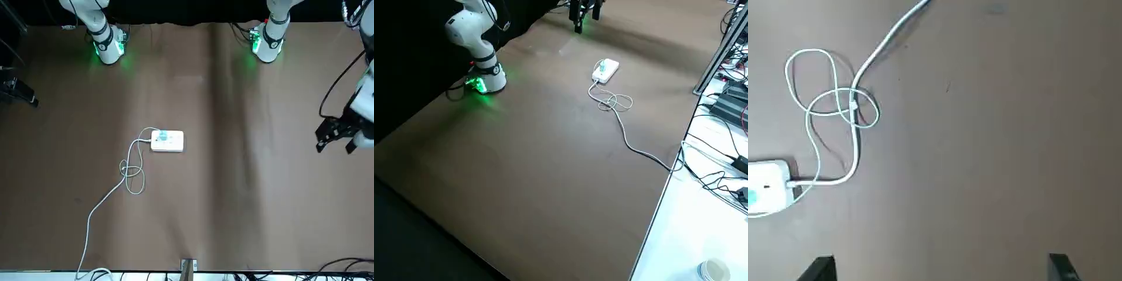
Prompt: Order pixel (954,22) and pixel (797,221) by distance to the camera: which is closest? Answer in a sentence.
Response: Of pixel (797,221) and pixel (954,22), the one nearer the lens is pixel (954,22).

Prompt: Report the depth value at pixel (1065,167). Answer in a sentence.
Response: Judging by eye, pixel (1065,167) is 0.623 m from the camera.

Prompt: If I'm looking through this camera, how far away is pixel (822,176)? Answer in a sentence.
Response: Measured from the camera, pixel (822,176) is 0.673 m away.

